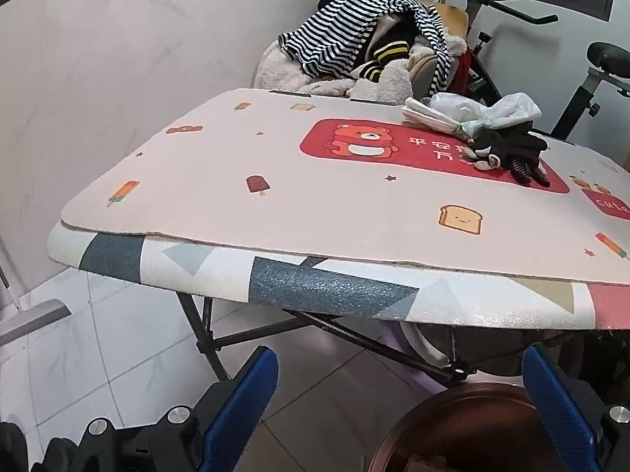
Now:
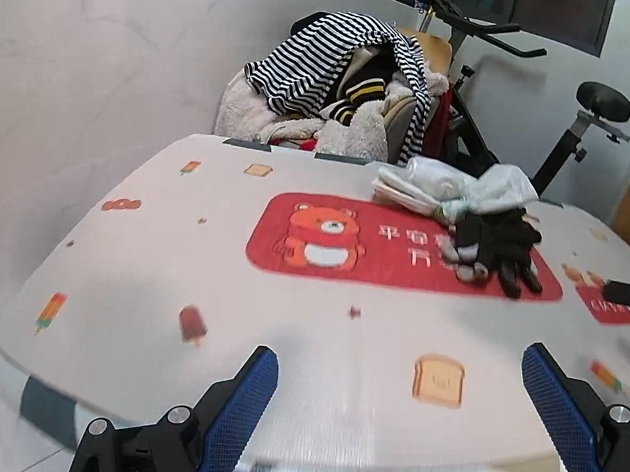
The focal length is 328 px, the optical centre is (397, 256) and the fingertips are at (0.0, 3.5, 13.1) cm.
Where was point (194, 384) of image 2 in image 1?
[259, 215]
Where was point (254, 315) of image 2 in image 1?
[309, 179]
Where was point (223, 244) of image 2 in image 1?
[279, 144]
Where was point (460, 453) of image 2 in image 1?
[481, 262]
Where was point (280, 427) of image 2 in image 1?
[330, 238]
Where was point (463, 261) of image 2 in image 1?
[479, 157]
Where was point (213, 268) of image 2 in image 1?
[273, 157]
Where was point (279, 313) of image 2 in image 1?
[329, 178]
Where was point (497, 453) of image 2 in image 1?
[515, 271]
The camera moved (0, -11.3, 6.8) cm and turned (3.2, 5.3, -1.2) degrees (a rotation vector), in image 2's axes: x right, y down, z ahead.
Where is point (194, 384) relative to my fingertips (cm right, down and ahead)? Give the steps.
In image 1: (259, 215)
Lens distortion: too large to triangulate
Depth ≈ 18.3 cm
Right of the camera ≈ -14.2 cm
Down from the camera ≈ 8.9 cm
Offset = (right, down, depth) - fingertips = (-14.2, 8.9, 18.3) - (0.0, 3.5, 13.1) = (-14.2, 5.4, 5.2) cm
If I closed now, would that point be between the fingertips? no
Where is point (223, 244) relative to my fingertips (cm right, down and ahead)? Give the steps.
In image 1: (279, 144)
Lens distortion: too large to triangulate
Depth ≈ 31.0 cm
Right of the camera ≈ -18.3 cm
Down from the camera ≈ -1.2 cm
Offset = (right, down, depth) - fingertips = (-18.3, -1.2, 31.0) - (0.0, 3.5, 13.1) = (-18.3, -4.7, 17.9) cm
If I closed now, would that point be between the fingertips? no
